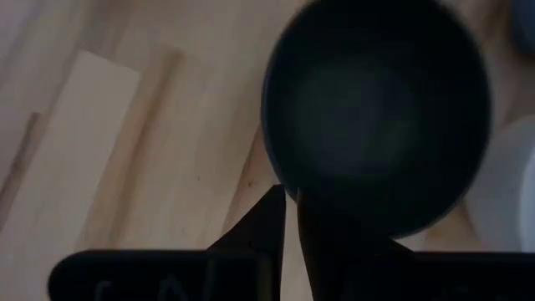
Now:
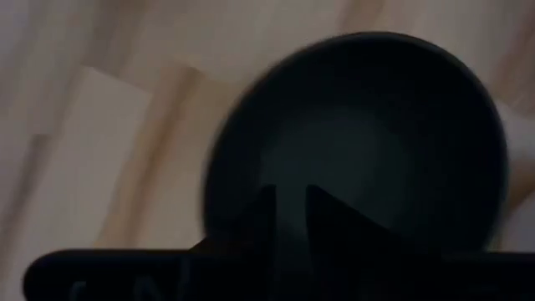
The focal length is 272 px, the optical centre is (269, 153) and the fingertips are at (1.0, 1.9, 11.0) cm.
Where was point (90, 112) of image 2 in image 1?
[84, 91]
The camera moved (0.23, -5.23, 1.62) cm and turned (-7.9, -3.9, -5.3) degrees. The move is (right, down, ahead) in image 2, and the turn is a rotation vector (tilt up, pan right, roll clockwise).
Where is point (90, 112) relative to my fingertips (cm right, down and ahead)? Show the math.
In image 1: (84, 91)
Lens distortion: small
Without the rotation = (84, 91) rotated by (7.9, 3.9, 5.3) degrees = (110, 37)
Shift in y = 37 - 112 = -75 px
Pixels from centre = 37 - 153 = -116 px
Depth = (focal length * move down - pixels from centre * move ahead) / shift = (272 * (-5.23) - (-116) * 1.62) / (-75) = (-1422.56 - (-187.92)) / (-75) = -1234.64 / (-75) = 16.5 cm
Right of the camera = (x - centre x) * depth / focal length = (90 - 269) * 16.5 / 272 = -10.9 cm
Down from the camera = (y - centre y) * depth / focal length = (112 - 153) * 16.5 / 272 = -2.5 cm
Offset = (right, down, depth) - fingertips = (-10.9, -2.5, 16.5) - (1.0, 1.9, 11.0) = (-11.9, -4.4, 5.5) cm
Between the fingers? no
